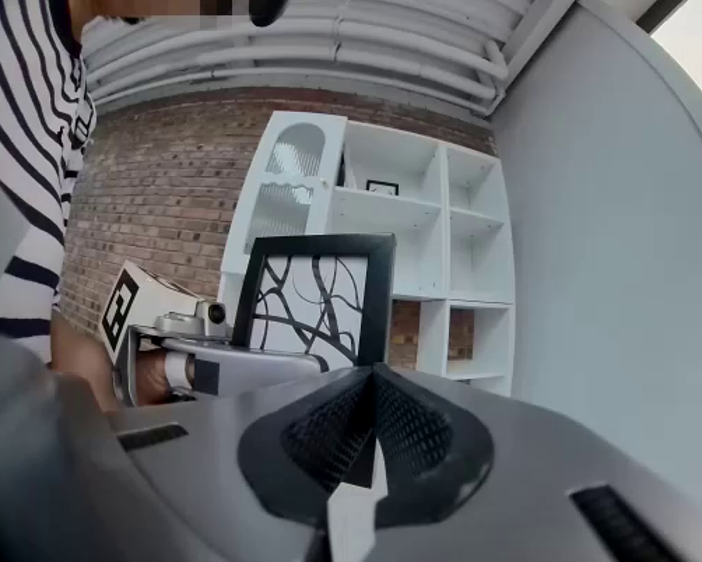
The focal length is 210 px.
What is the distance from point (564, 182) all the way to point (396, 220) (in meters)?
0.836

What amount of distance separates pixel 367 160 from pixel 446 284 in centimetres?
67.3

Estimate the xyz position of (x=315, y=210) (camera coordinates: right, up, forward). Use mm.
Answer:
(-112, 214, 623)

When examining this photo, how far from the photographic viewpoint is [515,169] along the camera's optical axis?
0.941 meters

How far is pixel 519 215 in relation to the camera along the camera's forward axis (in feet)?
3.063

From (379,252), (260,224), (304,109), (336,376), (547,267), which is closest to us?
(336,376)

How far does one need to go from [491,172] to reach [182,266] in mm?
1509

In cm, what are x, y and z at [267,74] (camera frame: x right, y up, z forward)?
(-63.3, 141.5, 105.4)

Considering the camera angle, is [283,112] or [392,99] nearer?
[283,112]

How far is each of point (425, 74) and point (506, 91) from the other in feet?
2.337

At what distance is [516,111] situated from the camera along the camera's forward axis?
0.858 meters

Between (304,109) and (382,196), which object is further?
(304,109)

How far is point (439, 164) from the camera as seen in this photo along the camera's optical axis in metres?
0.707

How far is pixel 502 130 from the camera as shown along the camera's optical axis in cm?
101.7

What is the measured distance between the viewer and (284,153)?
0.651 m

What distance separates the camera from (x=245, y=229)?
2.000ft

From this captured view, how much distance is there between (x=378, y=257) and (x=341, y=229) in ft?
2.523

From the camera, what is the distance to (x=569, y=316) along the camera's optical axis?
608 mm

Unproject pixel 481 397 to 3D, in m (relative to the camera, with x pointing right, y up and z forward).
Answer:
(0.050, -0.047, 0.069)

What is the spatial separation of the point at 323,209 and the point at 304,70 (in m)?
1.113

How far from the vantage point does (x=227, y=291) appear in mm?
611

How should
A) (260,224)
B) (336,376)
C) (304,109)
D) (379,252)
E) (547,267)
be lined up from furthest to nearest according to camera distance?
1. (304,109)
2. (547,267)
3. (260,224)
4. (379,252)
5. (336,376)

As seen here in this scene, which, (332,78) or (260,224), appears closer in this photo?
(260,224)
